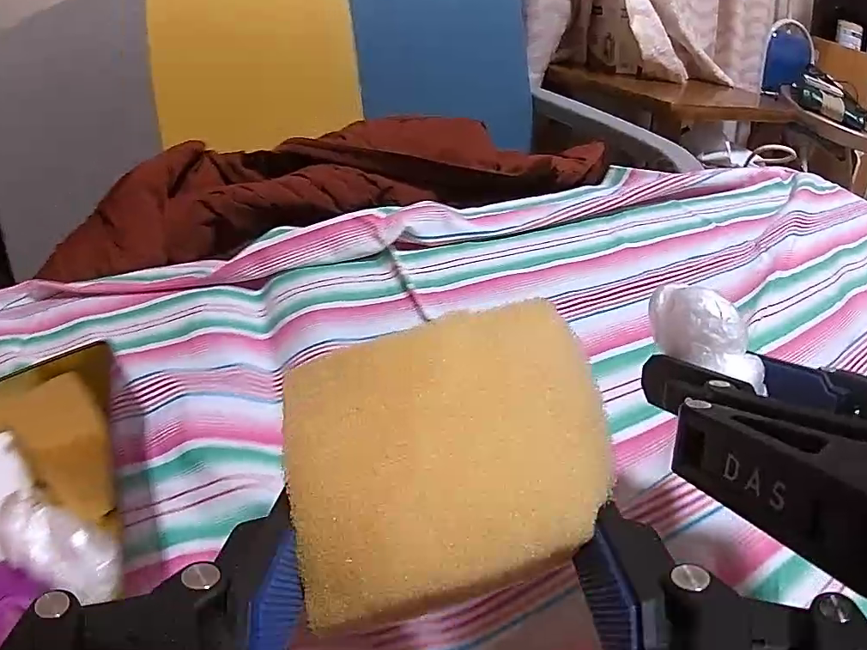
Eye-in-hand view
Getting the yellow sponge to the striped cloth seen at (756, 246) means moving it which way on screen, right or left?
right
What vertical direction in the picture is the yellow sponge from the striped cloth seen at (756, 246), up or down?
down
To end up at the striped cloth seen at (756, 246), does the yellow sponge have to move farther from the camera or closer to it?
farther
Assess: is the yellow sponge too wide for a finger spread of 4 cm? Write 1 for yes and 0 for no.
1
